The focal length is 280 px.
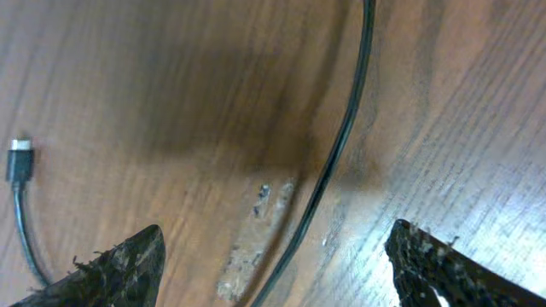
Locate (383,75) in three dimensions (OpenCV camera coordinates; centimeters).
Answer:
(5.2, -3.5, 12.6)

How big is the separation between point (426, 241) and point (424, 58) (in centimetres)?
8.3

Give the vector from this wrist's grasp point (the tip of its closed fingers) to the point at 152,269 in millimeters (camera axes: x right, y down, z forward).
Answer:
(-42, 6, 2)

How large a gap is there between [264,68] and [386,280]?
0.121 meters

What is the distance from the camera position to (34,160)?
7.04 inches

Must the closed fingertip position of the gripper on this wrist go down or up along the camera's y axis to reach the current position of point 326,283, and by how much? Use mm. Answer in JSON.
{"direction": "down", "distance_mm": 33}

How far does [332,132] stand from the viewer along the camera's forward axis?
134mm

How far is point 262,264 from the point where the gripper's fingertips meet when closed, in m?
0.062

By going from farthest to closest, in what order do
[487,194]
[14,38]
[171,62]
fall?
[14,38] → [171,62] → [487,194]

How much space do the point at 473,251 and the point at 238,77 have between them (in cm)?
13.9

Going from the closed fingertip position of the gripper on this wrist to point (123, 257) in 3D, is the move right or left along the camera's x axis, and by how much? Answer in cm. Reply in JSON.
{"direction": "left", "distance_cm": 4.3}

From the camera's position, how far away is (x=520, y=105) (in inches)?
4.53

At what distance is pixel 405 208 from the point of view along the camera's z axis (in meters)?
0.130

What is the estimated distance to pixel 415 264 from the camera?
80 millimetres

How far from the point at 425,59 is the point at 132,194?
170mm

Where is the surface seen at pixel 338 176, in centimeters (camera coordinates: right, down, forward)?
(3.3, 1.2, 13.6)

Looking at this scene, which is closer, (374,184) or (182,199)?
(374,184)

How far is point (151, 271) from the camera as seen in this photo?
9.7cm

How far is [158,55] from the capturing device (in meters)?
0.151

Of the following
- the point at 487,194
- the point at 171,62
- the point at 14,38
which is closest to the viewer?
the point at 487,194

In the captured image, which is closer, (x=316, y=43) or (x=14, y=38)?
(x=316, y=43)

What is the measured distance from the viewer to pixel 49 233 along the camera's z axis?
183 millimetres

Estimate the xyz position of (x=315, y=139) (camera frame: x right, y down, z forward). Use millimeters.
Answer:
(22, -6, 136)

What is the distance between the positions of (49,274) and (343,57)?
0.761 ft

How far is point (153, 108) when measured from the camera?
0.155 meters

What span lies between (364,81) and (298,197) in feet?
0.212

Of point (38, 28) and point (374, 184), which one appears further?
point (38, 28)
